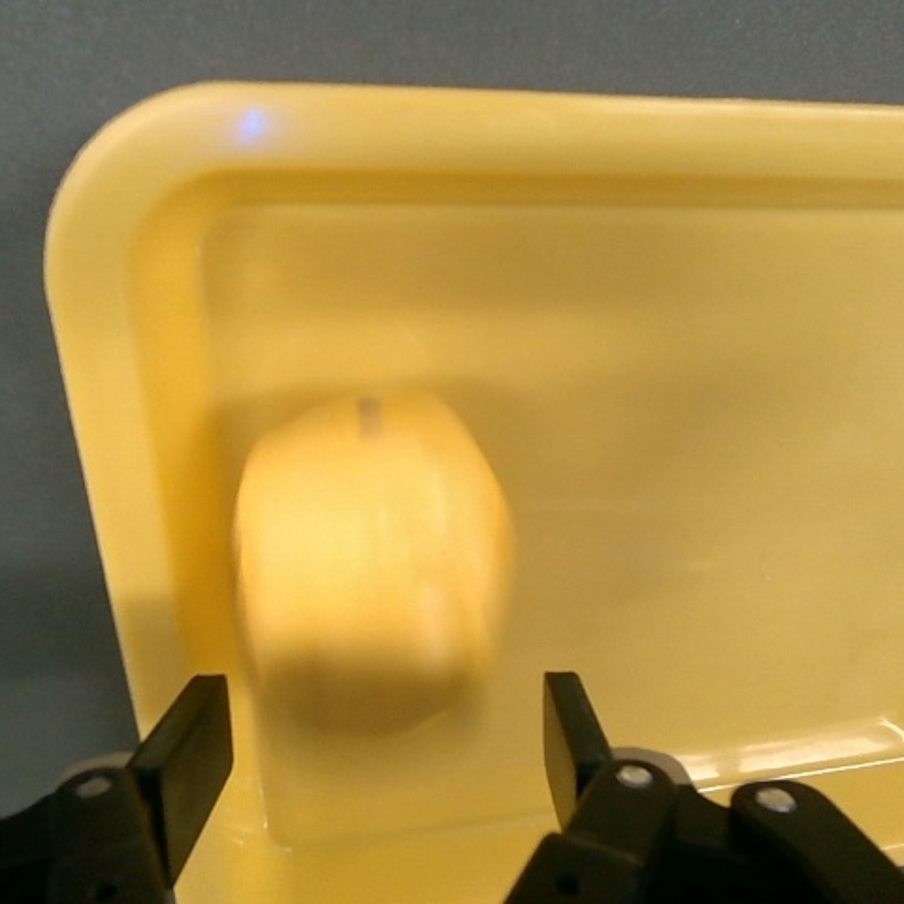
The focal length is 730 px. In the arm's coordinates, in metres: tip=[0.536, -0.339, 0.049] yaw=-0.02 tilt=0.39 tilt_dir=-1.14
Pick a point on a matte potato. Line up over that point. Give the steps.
Matte potato: at (371, 554)
Going straight down, the gripper lands at: (383, 711)
Offset right in the image ~ 0.000 m
Offset up in the image ~ 0.042 m
Image right, in the arm's axes = (cos(yaw), sin(yaw)) = (cos(-0.02), sin(-0.02)) = (1.000, -0.020)
Image up, in the arm's axes = (-sin(yaw), cos(yaw)) = (0.020, 1.000)
Move = offset right * image right + offset up * image up = 0.000 * (1.000, -0.020) + 0.042 * (0.020, 1.000) = (0.001, 0.042) m
New position = tip + move = (0.536, -0.339) + (0.001, 0.042) = (0.537, -0.297) m
Length of the move = sqrt(0.001**2 + 0.042**2) = 0.042 m
Lined up before the move (within 0.02 m)? 0.042 >= 0.02, so no
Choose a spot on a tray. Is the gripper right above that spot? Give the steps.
Tray: at (729, 245)
Going straight down, the gripper lands at: (383, 711)
Offset right in the image ~ 0.096 m
Offset up in the image ~ 0.096 m
Image right, in the arm's axes = (cos(yaw), sin(yaw)) = (cos(-0.02), sin(-0.02)) = (1.000, -0.020)
Image up, in the arm's axes = (-sin(yaw), cos(yaw)) = (0.020, 1.000)
Move = offset right * image right + offset up * image up = 0.096 * (1.000, -0.020) + 0.096 * (0.020, 1.000) = (0.098, 0.094) m
New position = tip + move = (0.536, -0.339) + (0.098, 0.094) = (0.634, -0.245) m
Length of the move = sqrt(0.098**2 + 0.094**2) = 0.136 m
Lined up (within 0.02 m)? 0.136 >= 0.02, so no
